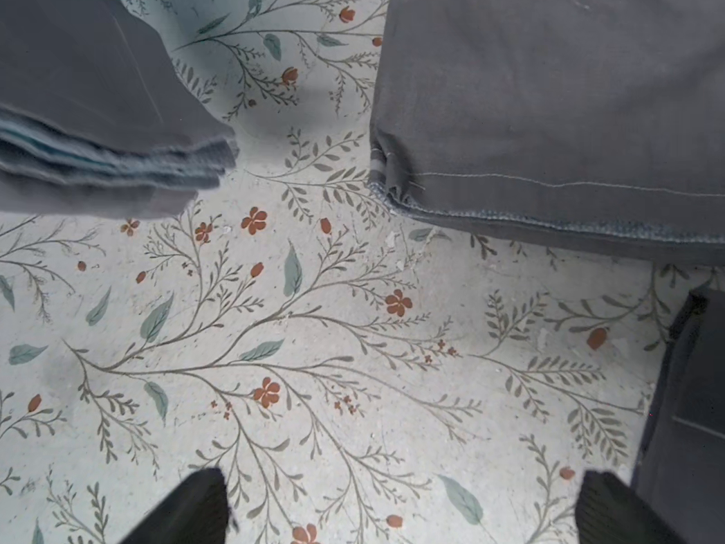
| the surface at [674, 25] vs the surface at [113, 477] closest | surface at [674, 25] |
| depth offset the surface at [353, 115] relative to the surface at [622, 174] (mm) | 74 |
| distance between the surface at [113, 477] and the surface at [353, 115] (mm) | 249 |
| 3D distance between the surface at [540, 429] and the surface at [279, 101] (mm) | 244 |
| real distance the surface at [622, 174] to the surface at [249, 143] (mm) | 228 |
| nearer of the surface at [249, 143] and the surface at [540, 429] | surface at [540, 429] |
| the surface at [279, 101] depth (from camera) (mm) | 312 |
